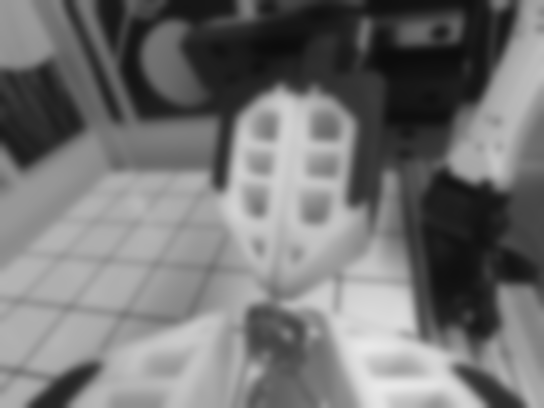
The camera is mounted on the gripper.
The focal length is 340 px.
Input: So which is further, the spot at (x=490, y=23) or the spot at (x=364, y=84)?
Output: Probably the spot at (x=490, y=23).
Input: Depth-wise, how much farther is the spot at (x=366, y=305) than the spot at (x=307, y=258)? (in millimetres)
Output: Something like 342 millimeters.
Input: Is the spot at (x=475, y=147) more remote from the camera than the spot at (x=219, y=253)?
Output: No
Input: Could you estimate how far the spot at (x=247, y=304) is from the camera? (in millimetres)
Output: It's about 469 millimeters away.
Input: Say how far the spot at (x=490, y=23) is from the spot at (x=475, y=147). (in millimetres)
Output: Around 336 millimeters.
